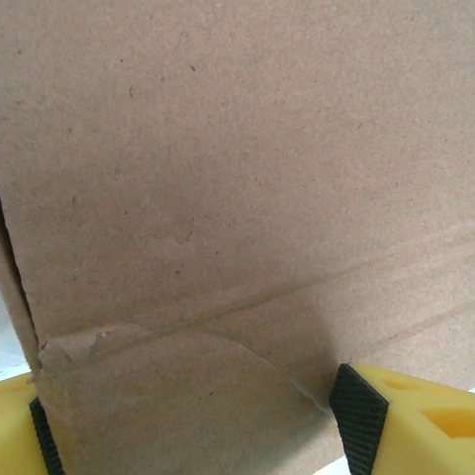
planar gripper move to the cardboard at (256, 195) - Right 0.9 centimetres / up 4.8 centimetres.
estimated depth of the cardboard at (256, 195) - 7.3 centimetres.
